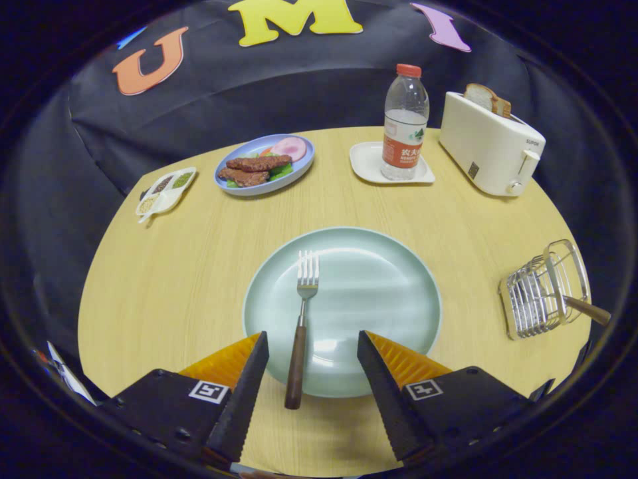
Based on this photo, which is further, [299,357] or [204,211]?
[204,211]

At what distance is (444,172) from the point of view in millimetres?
339

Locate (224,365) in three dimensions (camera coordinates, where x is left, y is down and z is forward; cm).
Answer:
(5.1, 7.8, 8.7)

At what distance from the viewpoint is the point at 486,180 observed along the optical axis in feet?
0.87

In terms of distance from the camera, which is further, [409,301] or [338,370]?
[409,301]

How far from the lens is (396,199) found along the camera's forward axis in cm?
31.5

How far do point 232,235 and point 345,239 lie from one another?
0.17 m

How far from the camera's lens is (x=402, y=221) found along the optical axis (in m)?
0.29

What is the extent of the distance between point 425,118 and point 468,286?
257mm

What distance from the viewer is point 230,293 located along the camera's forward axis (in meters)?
0.25

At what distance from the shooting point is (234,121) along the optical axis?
0.50m

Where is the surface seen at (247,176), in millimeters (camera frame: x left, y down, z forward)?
(123, -126, 343)

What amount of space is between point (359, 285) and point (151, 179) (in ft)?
2.18

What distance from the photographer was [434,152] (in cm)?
37.8

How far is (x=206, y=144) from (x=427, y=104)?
626 mm

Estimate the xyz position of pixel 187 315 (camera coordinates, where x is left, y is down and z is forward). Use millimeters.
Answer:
(177, 117, 232)

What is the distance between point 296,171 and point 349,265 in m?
0.20

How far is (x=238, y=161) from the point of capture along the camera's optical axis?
1.204ft

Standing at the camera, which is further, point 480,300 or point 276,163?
point 276,163

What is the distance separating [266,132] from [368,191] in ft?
1.38

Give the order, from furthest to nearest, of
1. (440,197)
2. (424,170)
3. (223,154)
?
(223,154)
(424,170)
(440,197)

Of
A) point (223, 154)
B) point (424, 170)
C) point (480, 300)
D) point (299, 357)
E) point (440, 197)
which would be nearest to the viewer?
point (299, 357)

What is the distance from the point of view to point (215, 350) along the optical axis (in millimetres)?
203
